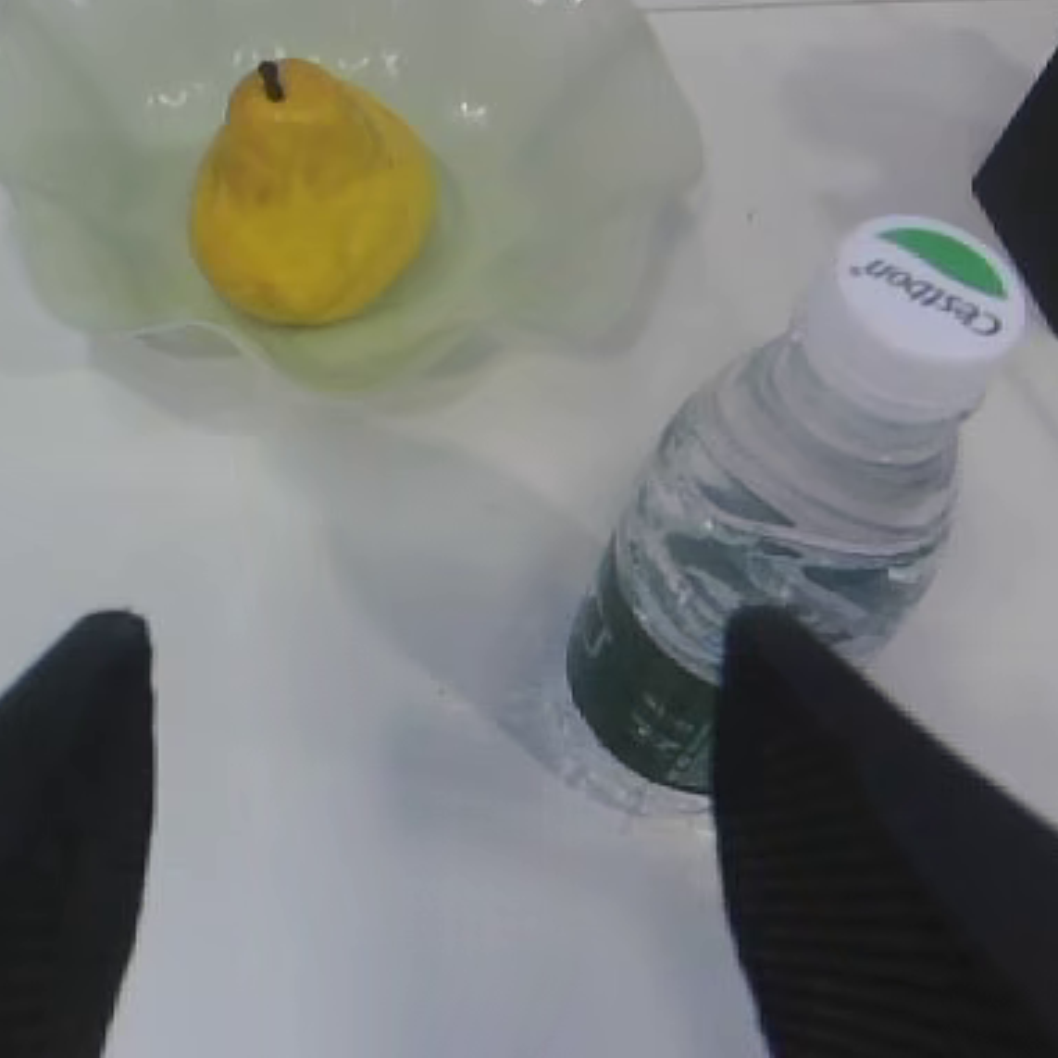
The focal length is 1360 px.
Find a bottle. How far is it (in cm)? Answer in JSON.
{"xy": [801, 487], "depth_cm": 24.1}
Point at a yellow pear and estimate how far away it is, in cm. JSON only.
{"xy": [317, 190], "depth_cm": 37.0}
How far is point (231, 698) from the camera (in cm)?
34.7
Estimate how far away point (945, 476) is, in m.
0.244
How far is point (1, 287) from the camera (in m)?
0.417
